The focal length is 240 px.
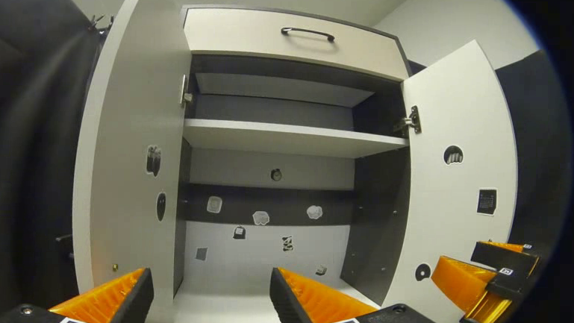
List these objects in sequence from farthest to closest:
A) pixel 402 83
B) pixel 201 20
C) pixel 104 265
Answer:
pixel 402 83
pixel 201 20
pixel 104 265

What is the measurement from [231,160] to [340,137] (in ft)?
1.059

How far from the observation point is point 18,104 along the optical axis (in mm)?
294

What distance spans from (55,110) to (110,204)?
0.684m

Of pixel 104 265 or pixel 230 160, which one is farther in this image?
pixel 230 160

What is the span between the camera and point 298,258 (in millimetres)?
669

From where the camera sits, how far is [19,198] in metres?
0.307

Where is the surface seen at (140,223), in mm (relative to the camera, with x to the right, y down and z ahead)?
(-153, 78, 212)

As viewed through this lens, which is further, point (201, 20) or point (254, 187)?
point (254, 187)

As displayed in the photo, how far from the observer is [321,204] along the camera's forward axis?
0.705 meters

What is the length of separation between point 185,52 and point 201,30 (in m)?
0.099

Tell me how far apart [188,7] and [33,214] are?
2.511ft

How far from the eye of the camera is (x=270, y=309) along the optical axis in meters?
0.468

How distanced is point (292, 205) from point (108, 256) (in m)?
0.569

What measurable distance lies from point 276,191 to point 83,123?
0.581 metres

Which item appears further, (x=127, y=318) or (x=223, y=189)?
(x=223, y=189)

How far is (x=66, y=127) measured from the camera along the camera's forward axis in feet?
1.712

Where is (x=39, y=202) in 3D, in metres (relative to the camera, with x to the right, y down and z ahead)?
(-0.677, 0.134, 0.385)

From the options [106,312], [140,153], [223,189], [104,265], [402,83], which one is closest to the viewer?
[106,312]

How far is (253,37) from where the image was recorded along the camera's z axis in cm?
43.5

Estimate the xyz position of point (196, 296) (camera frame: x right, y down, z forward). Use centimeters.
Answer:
(-19.5, 38.1, 46.9)

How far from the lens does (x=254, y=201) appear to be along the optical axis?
655mm

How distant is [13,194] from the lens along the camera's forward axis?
28.8cm
